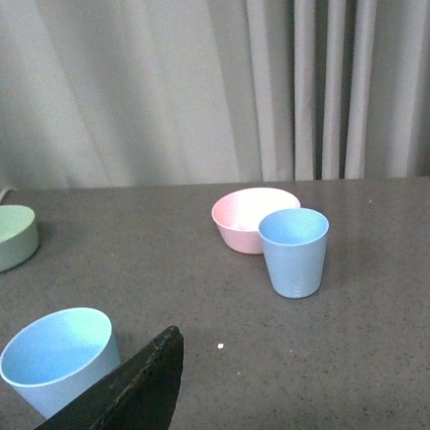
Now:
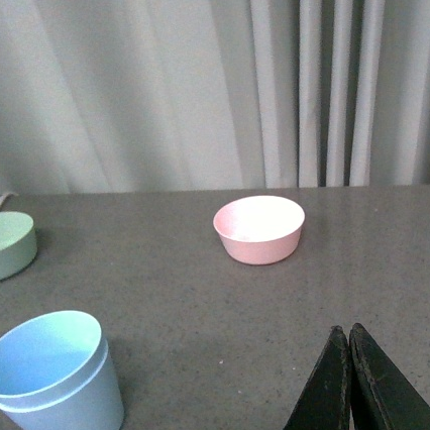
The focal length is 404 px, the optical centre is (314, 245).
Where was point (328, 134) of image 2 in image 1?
[323, 128]
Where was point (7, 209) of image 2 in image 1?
[8, 203]
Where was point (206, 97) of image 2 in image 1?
[203, 91]
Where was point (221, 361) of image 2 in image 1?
[220, 345]
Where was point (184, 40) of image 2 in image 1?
[181, 36]
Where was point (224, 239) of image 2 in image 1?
[222, 229]
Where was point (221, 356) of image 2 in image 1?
[220, 341]
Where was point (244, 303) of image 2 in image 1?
[242, 290]
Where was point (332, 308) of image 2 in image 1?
[328, 294]
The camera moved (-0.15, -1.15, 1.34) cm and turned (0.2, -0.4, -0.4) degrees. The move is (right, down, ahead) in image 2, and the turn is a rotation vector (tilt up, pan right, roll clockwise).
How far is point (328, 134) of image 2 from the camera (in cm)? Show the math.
Same point in image 1: (323, 128)
Lens distortion: small
Without the rotation = (323, 128) rotated by (-0.2, 0.4, 0.4) degrees = (327, 130)
Parallax in y = 130 - 134 = -4 px, too small to triangulate
Depth ≈ 65.1 cm
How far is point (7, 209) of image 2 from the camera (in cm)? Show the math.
Same point in image 1: (8, 203)
Lens distortion: too large to triangulate
Depth ≈ 65.1 cm
